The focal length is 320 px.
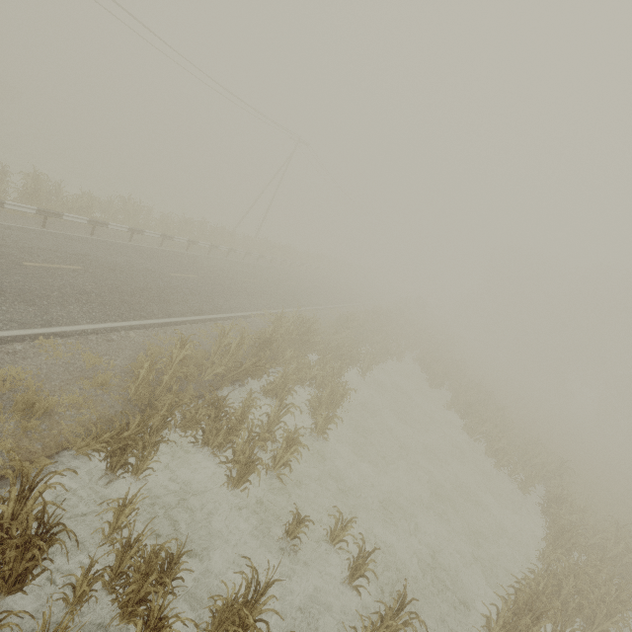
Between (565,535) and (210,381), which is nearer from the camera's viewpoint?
(210,381)

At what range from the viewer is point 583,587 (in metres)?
9.30

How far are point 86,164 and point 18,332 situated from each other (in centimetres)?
3358

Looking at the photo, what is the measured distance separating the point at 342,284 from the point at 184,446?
3303cm

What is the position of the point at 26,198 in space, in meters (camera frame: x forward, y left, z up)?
(14.16, 12.98, 5.24)

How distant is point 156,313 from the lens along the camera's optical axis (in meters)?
12.1

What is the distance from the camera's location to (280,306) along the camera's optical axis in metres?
20.4

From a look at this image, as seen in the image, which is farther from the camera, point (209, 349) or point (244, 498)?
point (209, 349)

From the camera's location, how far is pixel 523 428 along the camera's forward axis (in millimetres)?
23422

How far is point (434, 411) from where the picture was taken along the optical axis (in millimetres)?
20047

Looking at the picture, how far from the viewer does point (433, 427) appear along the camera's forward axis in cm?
1806

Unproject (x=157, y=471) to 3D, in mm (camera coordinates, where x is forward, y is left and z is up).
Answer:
(7625, 3824, -3753)

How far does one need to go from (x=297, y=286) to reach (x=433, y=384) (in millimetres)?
13160

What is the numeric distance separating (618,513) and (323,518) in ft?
65.5

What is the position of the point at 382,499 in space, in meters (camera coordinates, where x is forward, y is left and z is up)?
(10.75, -2.27, -6.23)

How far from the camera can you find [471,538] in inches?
441

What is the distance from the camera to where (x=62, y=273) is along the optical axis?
11.2 m

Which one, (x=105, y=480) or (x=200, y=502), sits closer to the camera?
(x=105, y=480)

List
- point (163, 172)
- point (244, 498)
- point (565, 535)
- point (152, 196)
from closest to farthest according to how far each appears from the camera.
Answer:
point (244, 498) → point (565, 535) → point (152, 196) → point (163, 172)

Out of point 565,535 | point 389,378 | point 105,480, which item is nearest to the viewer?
point 105,480
